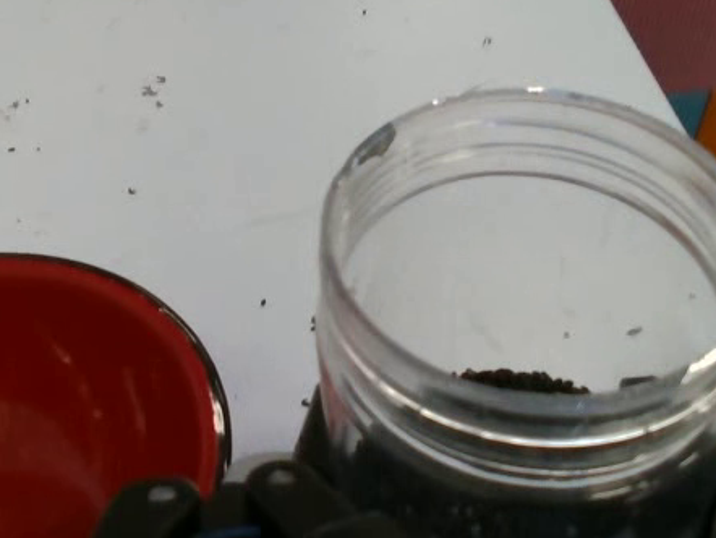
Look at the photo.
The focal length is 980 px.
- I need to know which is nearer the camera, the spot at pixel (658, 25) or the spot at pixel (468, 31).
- Should be the spot at pixel (468, 31).
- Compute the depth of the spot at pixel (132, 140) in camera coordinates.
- 43.5 cm or so.
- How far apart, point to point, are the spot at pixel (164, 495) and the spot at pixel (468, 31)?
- Close to 39.8 cm.
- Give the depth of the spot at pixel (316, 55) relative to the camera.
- The spot at pixel (316, 55) sits about 48.1 cm away.
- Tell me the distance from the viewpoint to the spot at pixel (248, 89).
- Around 46.1 cm.
